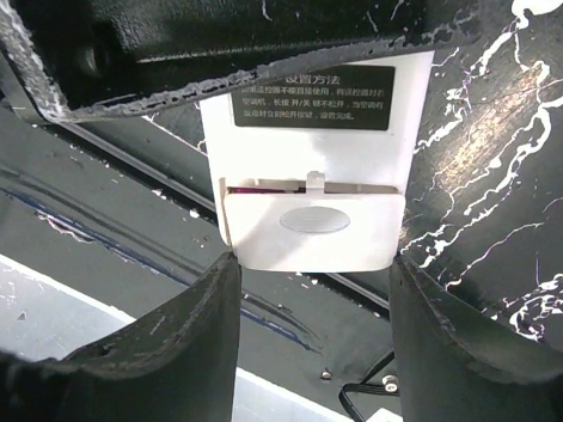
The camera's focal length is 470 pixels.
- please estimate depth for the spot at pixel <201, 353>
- 8.9 centimetres
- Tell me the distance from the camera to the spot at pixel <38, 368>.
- 4.3 centimetres
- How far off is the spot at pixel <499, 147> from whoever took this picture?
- 27.4 centimetres
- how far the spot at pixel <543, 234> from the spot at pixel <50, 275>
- 36.2 centimetres
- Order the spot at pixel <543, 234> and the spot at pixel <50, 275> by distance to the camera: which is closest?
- the spot at pixel <543, 234>
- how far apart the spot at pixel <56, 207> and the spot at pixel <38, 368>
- 32.6 centimetres
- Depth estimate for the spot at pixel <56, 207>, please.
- 34.0 centimetres
